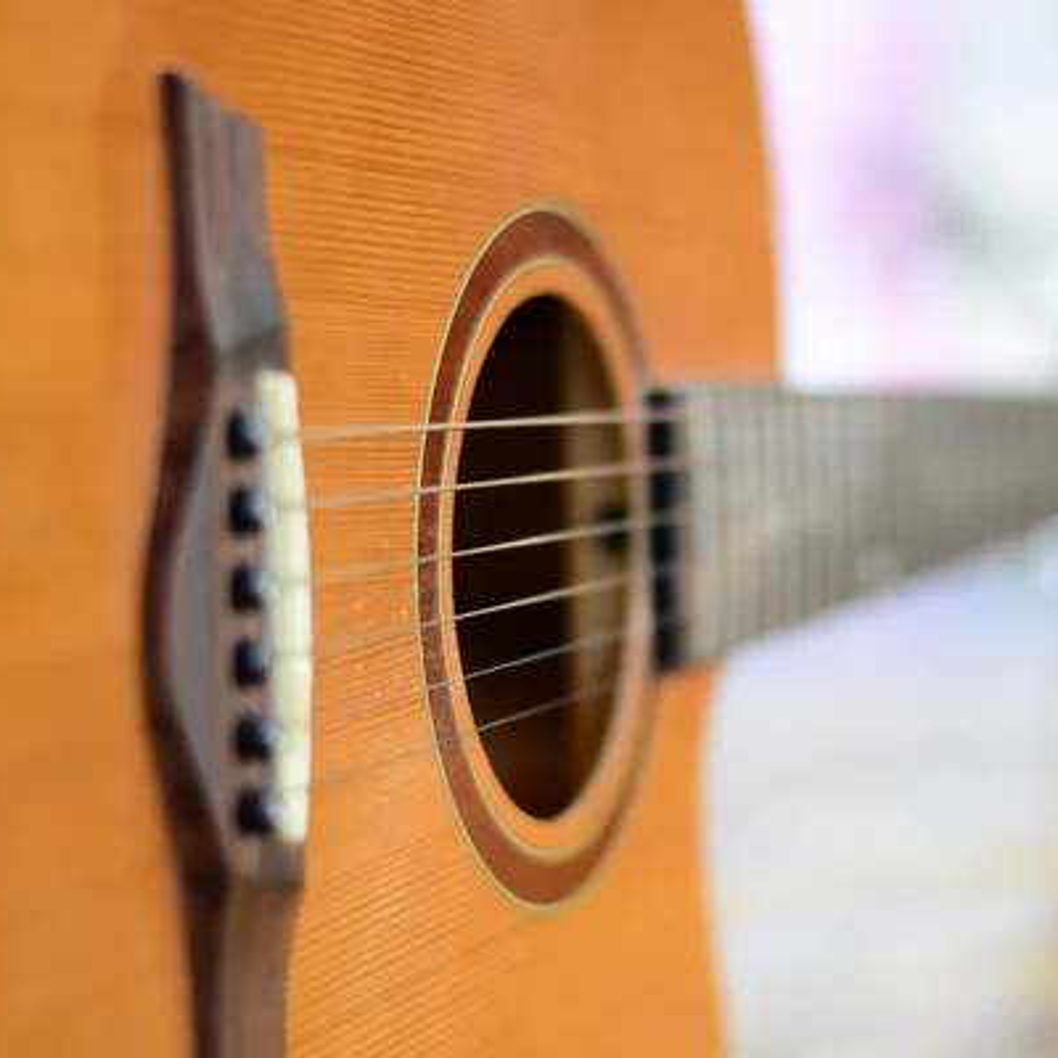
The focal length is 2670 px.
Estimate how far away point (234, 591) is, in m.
0.402
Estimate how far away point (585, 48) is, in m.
0.520
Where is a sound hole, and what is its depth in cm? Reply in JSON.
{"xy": [511, 583], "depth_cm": 55.2}
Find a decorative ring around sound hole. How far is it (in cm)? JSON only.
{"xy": [583, 638], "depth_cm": 55.6}
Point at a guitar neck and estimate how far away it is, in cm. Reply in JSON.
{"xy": [860, 493], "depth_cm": 67.9}
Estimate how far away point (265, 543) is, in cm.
40.6
